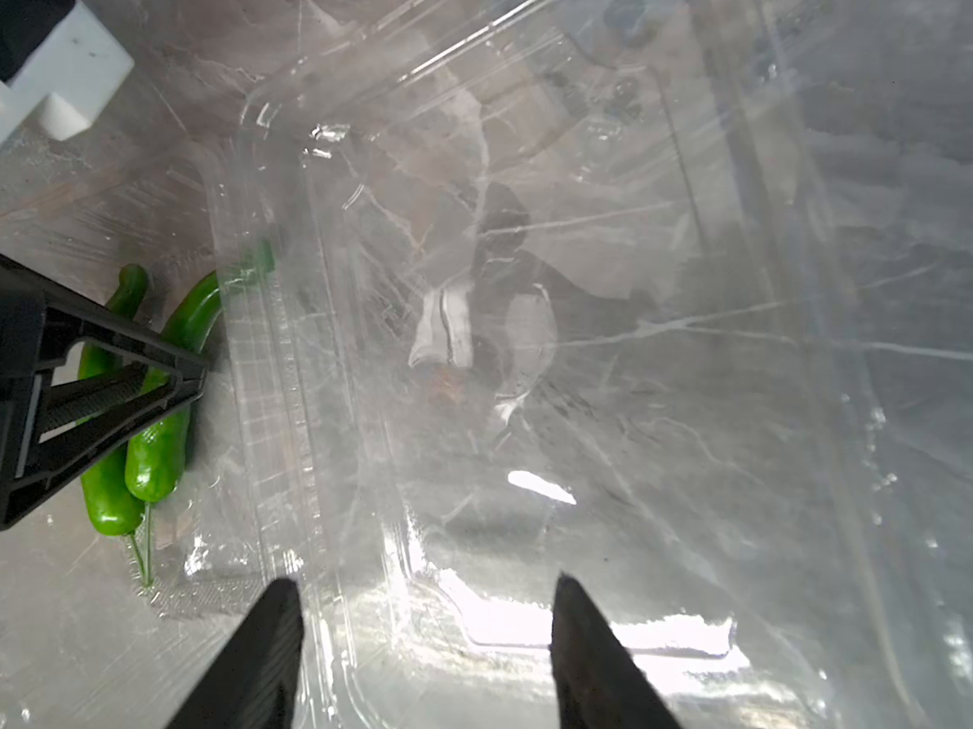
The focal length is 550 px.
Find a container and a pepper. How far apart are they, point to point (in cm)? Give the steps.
Container: pixel (550, 377), depth ≈ 18.8 cm
Pepper: pixel (115, 513), depth ≈ 21.5 cm
Offset across the image ≈ 17.2 cm
Depth offset = 21.5 - 18.8 = 2.7 cm
Total distance = √(offset across the image² + depth offset²) = √(17.2² + 2.7²) = 17.4 cm
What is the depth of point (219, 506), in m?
0.227
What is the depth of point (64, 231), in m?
0.267
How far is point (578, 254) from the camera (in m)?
0.188
